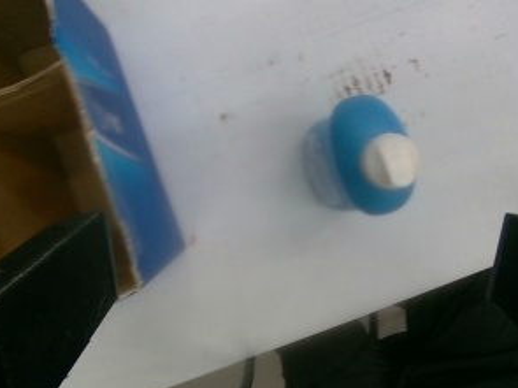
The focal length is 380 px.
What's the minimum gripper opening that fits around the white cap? About 1.2 inches.
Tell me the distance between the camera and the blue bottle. About 9.3 inches.
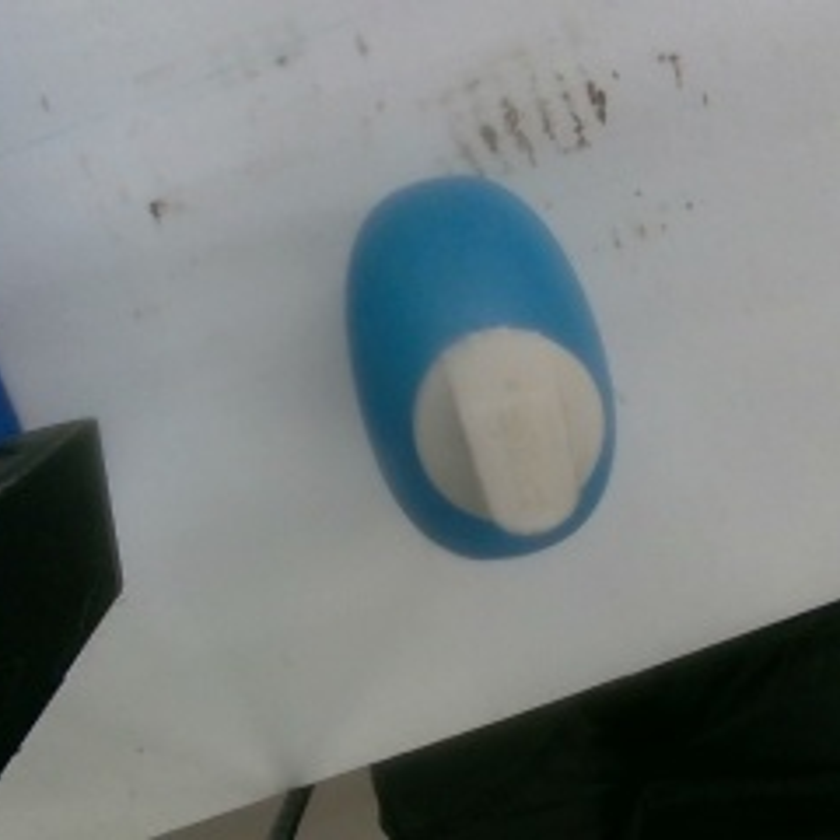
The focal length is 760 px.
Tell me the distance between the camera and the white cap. About 4.8 inches.
